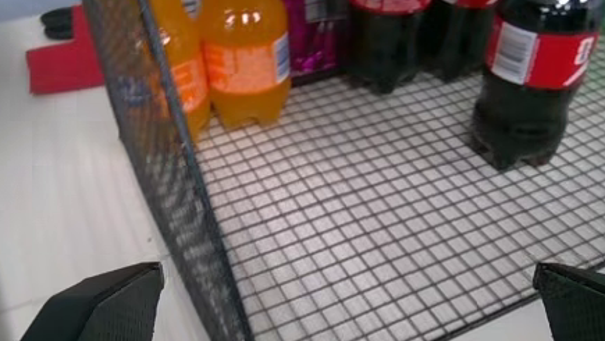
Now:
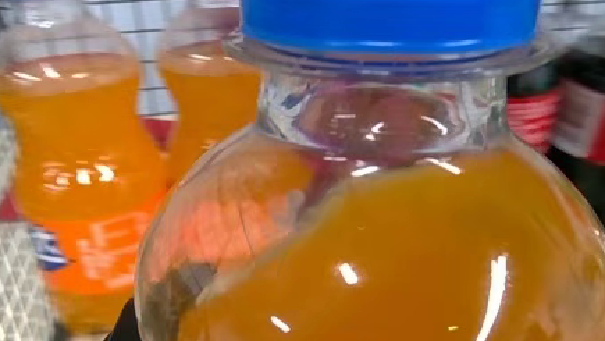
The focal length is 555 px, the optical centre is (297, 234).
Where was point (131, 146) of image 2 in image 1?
[178, 18]
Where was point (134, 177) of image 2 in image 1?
[183, 40]
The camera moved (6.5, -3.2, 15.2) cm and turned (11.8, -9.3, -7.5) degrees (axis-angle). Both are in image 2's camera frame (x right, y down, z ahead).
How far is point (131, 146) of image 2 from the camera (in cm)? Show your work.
In image 1: (178, 18)
Lens distortion: small
Corrected for the turn = (178, 18) rotated by (-11.8, 9.3, 7.5) degrees = (294, 137)
Disparity in x = 294 - 131 = 163 px
Pixels from centre = 294 - 297 = -3 px
Depth = (focal length × move right - pixels from centre × move ahead) / disparity = (555 × 6.5 - (-3) × 15.2) / 163 = (3607.5 - (-45.6)) / 163 = 3653.1 / 163 = 22.4 cm
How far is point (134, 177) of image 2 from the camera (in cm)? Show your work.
In image 1: (183, 40)
Lens distortion: small
Corrected for the turn = (183, 40) rotated by (-11.8, 9.3, 7.5) degrees = (295, 157)
Disparity in x = 295 - 134 = 161 px
Pixels from centre = 295 - 297 = -2 px
Depth = (focal length × move right - pixels from centre × move ahead) / disparity = (555 × 6.5 - (-2) × 15.2) / 161 = (3607.5 - (-30.4)) / 161 = 3637.9 / 161 = 22.6 cm
